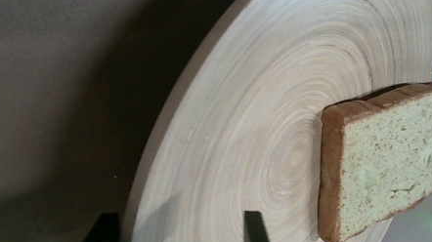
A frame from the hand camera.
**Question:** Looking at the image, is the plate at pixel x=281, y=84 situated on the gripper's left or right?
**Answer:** Right

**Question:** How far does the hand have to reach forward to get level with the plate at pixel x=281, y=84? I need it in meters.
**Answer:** 0.06 m

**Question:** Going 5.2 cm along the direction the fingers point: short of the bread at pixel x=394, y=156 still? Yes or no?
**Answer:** Yes

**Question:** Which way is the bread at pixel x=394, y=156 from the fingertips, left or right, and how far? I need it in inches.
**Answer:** Right: 6 in

